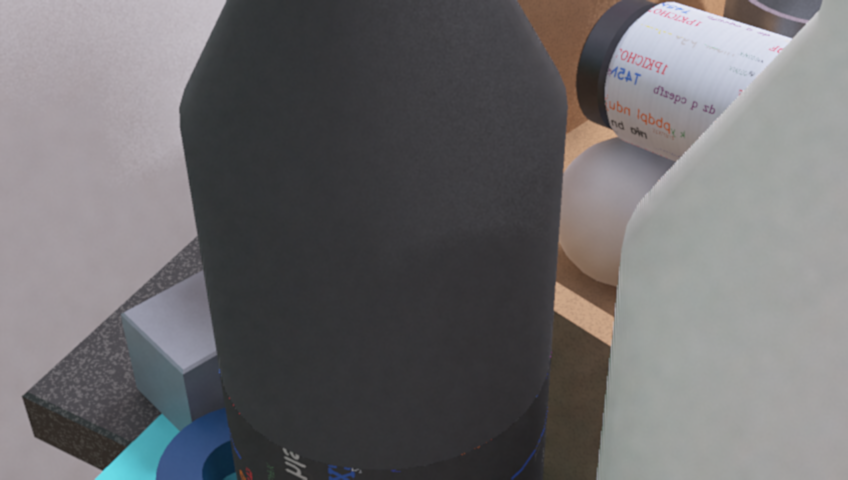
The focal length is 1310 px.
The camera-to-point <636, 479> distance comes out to 0.26 m.
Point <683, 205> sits 0.24 m from the camera.
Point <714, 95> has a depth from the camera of 0.50 m.
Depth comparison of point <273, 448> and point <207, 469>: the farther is point <207, 469>.
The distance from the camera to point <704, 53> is 0.51 m.
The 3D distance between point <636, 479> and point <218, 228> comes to 0.10 m.
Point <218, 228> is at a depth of 0.29 m.
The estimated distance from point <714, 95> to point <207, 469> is 0.24 m.
